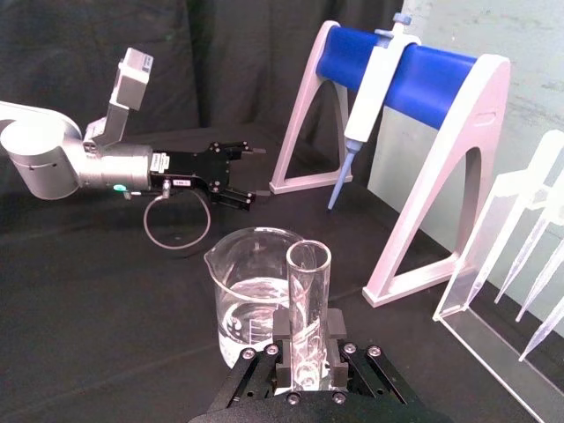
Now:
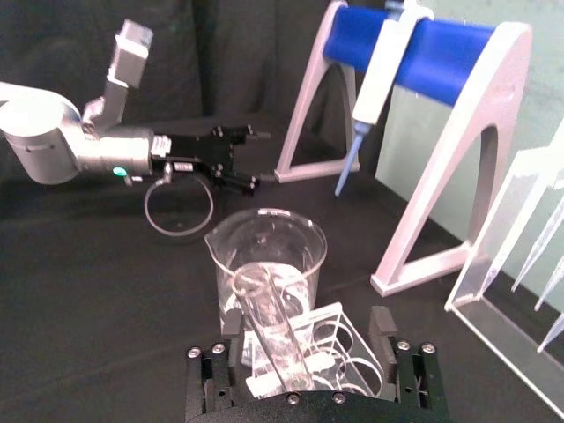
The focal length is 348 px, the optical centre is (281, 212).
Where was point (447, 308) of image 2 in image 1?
[435, 319]
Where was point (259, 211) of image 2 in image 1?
[256, 229]
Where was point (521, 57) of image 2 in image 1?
[500, 86]
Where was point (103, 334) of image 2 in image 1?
[104, 347]
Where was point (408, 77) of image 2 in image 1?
[397, 99]
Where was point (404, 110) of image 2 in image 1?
[395, 123]
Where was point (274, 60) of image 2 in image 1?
[269, 72]
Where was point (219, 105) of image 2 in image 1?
[215, 116]
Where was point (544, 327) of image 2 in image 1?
[525, 336]
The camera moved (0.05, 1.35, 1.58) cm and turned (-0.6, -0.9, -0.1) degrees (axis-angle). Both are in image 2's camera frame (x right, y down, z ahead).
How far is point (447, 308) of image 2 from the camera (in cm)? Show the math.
In image 1: (435, 319)
Lens distortion: small
With the camera's turn undone = (435, 319) rotated by (0.6, 0.9, 0.1) degrees = (441, 316)
Parallax in y = 316 − 308 = 8 px, too small to triangulate
Estimated depth ≈ 38.4 cm
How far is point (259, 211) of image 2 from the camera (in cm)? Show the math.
In image 1: (256, 229)
Lens distortion: small
With the camera's turn undone = (256, 229) rotated by (0.6, 0.9, 0.1) degrees = (261, 225)
Parallax in y = 225 − 211 = 14 px
Pixels from centre = 225 − 212 = 13 px
Depth = (focal length × move down − pixels from centre × move ahead) / parallax = (348 × 1.35 − 13 × 1.58) / 14 = (469.8 − 20.54) / 14 = 449.26 / 14 = 32.1 cm
